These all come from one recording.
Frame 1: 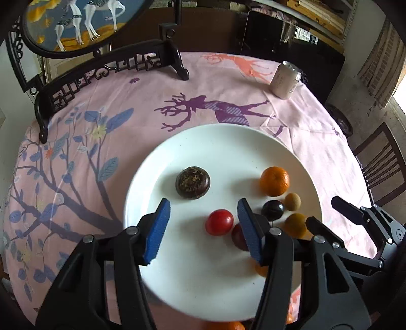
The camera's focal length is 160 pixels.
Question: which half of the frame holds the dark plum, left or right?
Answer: right

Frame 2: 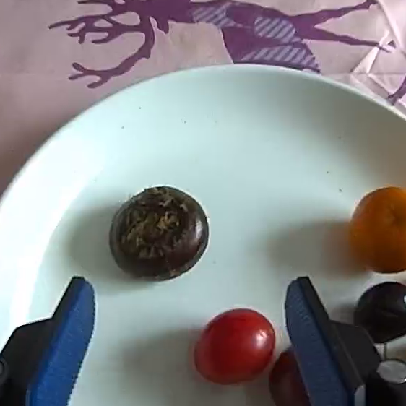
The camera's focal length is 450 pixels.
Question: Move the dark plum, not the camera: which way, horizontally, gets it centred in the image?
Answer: left

